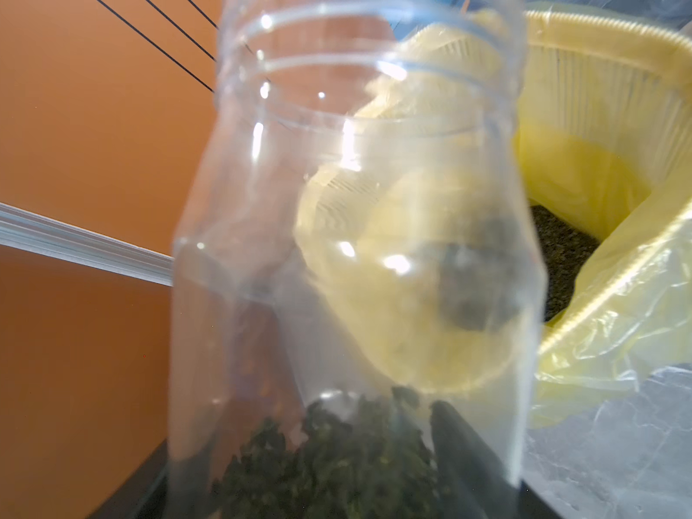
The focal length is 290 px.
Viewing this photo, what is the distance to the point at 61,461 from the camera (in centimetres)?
30.1

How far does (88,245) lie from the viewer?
19.13 inches

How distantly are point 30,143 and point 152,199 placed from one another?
0.170m

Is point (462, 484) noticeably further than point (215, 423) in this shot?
No

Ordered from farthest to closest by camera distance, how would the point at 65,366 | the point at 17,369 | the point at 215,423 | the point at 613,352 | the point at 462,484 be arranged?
1. the point at 65,366
2. the point at 17,369
3. the point at 215,423
4. the point at 613,352
5. the point at 462,484

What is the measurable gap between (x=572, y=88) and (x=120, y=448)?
1.901ft

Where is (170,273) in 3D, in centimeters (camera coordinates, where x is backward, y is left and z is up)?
(-59.2, 37.8, -2.9)

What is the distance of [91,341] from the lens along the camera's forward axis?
1.326 ft

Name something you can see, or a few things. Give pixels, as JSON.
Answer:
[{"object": "tilted jar", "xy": [349, 268]}]

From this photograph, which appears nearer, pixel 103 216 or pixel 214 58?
pixel 214 58

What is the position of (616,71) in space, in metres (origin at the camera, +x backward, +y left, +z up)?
(-0.195, -0.169, 0.111)

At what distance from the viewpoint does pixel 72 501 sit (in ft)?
0.949

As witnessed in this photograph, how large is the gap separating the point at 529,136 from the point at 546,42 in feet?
0.334

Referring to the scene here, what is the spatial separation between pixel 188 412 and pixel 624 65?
0.438m

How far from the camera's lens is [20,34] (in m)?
0.315

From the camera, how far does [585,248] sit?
1.226 feet

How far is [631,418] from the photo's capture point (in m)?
0.345

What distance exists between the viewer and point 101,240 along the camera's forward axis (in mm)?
504
